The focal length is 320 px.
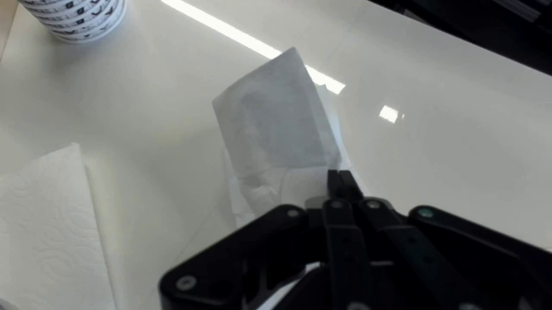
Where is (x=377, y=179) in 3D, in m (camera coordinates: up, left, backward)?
(-0.018, -0.079, -0.252)

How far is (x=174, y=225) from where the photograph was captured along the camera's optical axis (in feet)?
0.84

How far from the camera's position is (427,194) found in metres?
0.24

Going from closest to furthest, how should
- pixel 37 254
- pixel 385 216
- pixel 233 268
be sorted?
pixel 233 268
pixel 385 216
pixel 37 254

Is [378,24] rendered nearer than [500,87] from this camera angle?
No

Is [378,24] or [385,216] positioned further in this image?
[378,24]

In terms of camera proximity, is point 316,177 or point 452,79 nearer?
point 316,177

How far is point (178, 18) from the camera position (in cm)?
33.2

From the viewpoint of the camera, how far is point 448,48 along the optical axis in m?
0.29

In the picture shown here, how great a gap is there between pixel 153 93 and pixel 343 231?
25.9 cm

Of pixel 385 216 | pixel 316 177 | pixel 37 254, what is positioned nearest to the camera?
pixel 385 216

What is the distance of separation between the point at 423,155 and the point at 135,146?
24.7 centimetres

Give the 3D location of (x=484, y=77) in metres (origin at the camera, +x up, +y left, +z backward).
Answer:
(0.068, -0.178, -0.273)

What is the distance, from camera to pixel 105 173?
0.28 meters

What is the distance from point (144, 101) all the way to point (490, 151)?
0.30 metres

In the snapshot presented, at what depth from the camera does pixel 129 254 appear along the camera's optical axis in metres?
0.25

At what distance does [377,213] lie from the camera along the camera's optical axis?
0.12 meters

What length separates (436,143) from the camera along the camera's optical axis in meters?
0.26

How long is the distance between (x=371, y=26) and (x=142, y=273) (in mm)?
297

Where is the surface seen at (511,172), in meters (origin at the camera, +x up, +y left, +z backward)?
(-0.013, -0.179, -0.243)

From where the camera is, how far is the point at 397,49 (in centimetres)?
29.2

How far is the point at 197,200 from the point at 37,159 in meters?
0.15

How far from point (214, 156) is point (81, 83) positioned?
0.538ft
